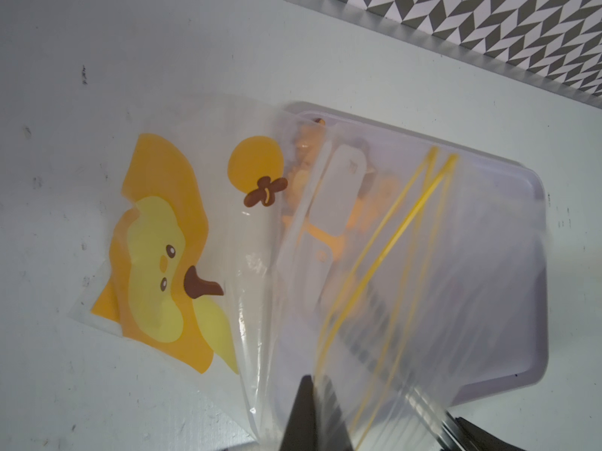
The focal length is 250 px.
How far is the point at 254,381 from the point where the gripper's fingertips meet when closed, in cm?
12.3

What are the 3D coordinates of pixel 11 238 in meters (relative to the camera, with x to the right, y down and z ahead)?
(-0.190, 0.008, 0.166)

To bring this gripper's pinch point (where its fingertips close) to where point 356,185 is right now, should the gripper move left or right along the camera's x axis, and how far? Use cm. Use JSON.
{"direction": "right", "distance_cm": 5.5}

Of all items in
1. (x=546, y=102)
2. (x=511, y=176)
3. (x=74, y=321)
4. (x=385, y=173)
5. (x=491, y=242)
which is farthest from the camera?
(x=546, y=102)

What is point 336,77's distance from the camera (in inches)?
10.97

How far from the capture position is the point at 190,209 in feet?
0.64

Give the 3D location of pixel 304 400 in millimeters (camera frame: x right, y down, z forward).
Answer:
(1, 51, 75)

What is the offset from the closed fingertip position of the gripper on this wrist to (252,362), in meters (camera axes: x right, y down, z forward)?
(-0.039, 0.045, 0.100)

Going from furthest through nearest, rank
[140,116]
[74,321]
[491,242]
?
[491,242] > [140,116] > [74,321]

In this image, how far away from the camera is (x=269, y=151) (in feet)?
0.73

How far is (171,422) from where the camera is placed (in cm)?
18.4

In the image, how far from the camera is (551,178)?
0.41 meters

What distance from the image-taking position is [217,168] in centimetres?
20.4

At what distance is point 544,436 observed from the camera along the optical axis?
336mm

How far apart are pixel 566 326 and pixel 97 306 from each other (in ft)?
1.96

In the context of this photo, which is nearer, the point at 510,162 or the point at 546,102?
the point at 510,162

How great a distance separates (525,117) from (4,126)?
1.968 feet

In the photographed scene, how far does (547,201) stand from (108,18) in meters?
0.58

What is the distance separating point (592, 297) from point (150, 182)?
0.66 m

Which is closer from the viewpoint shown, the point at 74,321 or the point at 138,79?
the point at 74,321

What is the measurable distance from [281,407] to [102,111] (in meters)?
0.26

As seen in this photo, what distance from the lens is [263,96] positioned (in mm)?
243

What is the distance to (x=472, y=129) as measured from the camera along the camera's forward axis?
1.154 ft

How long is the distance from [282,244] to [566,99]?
0.58m

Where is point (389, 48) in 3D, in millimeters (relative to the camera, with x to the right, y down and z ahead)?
(107, -199, 314)

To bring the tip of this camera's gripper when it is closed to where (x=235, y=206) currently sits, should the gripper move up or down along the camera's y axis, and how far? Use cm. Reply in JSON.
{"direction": "up", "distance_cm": 6.9}

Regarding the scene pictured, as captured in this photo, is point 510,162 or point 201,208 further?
point 510,162
